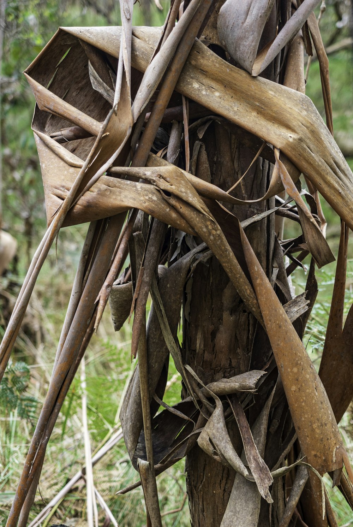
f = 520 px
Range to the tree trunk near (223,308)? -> Approximately 47.9 inches.
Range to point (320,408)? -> Approximately 42.9 inches.
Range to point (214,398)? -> Approximately 46.2 inches.
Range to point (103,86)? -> Approximately 45.1 inches.
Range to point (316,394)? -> Approximately 43.0 inches.
